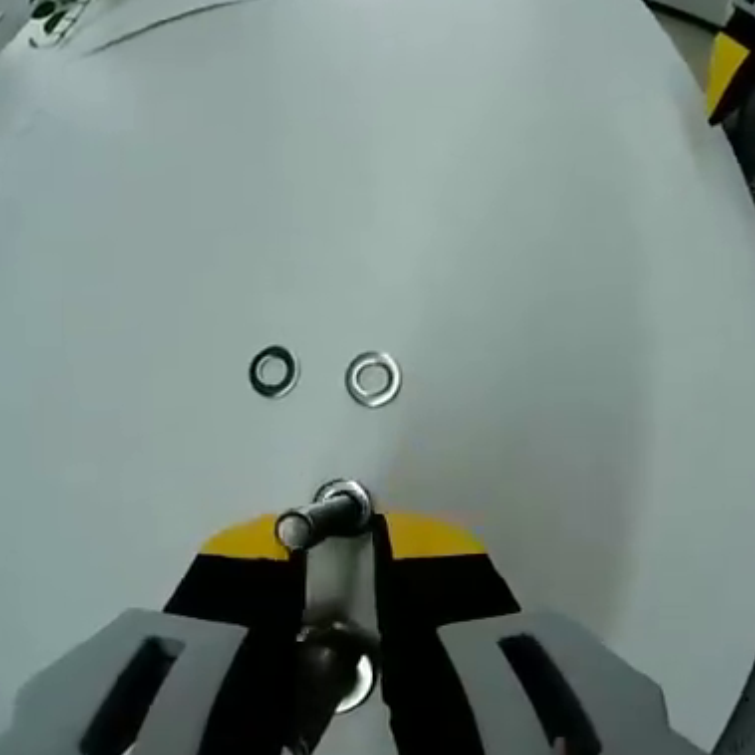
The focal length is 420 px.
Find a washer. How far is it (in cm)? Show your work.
Position in the image: (373, 361)
Opposite edges: (361, 354), (385, 402)
Apparent size = sqrt((385 - 361)^2 + (402 - 354)^2) = 54 px
Physical size: about 1.9 cm
Distance from the camera = focal length * physical size / apparent size = 420 * 1.9 / 54 = 14.8 cm
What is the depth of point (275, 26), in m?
0.254
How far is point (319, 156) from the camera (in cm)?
19.1
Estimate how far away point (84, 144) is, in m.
0.258
